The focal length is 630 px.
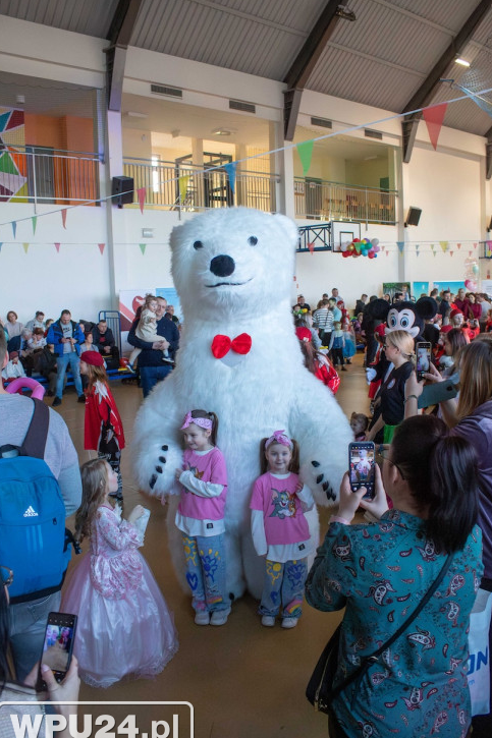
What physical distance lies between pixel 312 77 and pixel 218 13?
325 cm

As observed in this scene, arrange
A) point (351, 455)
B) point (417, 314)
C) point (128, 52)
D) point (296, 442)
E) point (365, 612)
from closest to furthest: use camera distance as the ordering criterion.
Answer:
point (365, 612) < point (351, 455) < point (296, 442) < point (417, 314) < point (128, 52)

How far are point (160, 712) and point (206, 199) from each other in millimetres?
13625

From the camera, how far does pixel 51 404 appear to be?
8.86m

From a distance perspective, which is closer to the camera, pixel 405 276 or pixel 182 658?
pixel 182 658

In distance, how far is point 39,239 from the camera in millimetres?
11537

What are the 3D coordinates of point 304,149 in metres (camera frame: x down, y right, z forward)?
(-2.35, 0.62, 6.72)

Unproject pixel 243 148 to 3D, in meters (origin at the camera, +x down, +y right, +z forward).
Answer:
(-6.07, -0.06, 17.30)

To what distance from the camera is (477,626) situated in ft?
6.18

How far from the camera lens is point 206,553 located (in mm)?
2879

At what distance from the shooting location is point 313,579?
1.48 metres

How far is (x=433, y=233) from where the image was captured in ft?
63.9

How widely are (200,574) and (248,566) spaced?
281mm

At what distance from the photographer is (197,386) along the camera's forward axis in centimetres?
305

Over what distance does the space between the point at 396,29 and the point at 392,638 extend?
52.6 feet

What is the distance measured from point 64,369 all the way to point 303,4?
9171 mm

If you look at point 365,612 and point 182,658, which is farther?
point 182,658

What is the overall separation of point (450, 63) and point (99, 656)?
16673 mm

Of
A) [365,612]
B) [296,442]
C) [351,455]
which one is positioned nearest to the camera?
[365,612]

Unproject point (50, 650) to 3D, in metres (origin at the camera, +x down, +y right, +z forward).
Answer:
(0.59, -0.41, 1.31)

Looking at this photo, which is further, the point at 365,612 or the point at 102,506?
the point at 102,506

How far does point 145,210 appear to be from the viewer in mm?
13031

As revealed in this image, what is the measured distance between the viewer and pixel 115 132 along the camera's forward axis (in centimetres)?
1214
